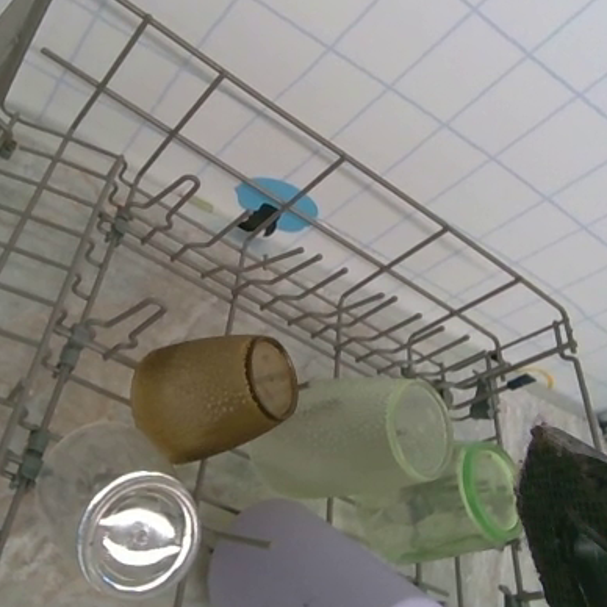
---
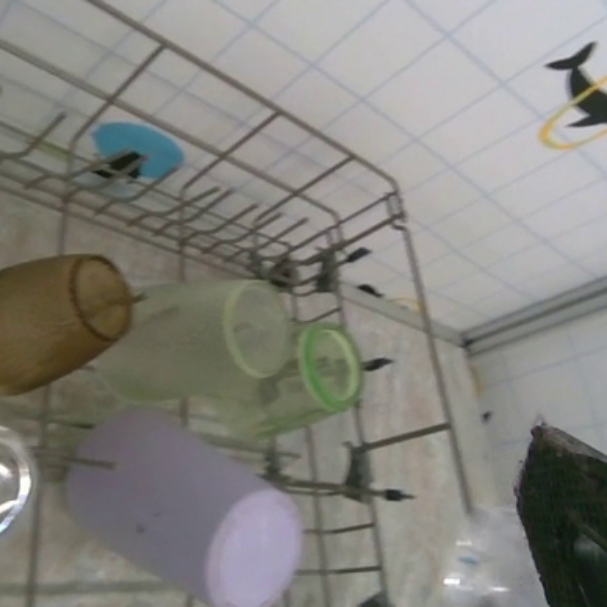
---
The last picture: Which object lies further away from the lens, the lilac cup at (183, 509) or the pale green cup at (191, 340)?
pale green cup
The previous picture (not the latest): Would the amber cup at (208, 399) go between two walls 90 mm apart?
Yes
